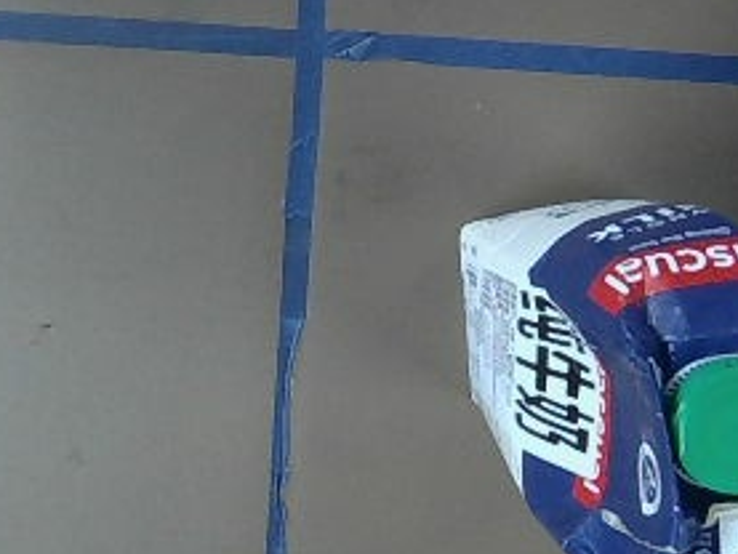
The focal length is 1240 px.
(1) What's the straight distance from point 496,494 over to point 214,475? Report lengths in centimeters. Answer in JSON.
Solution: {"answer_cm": 11.3}
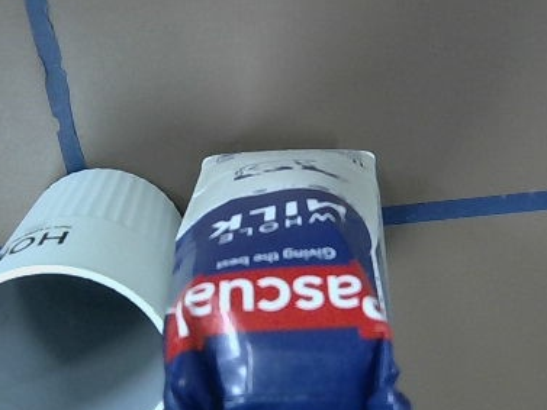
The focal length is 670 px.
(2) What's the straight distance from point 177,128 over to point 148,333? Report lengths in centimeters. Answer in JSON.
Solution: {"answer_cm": 9.4}
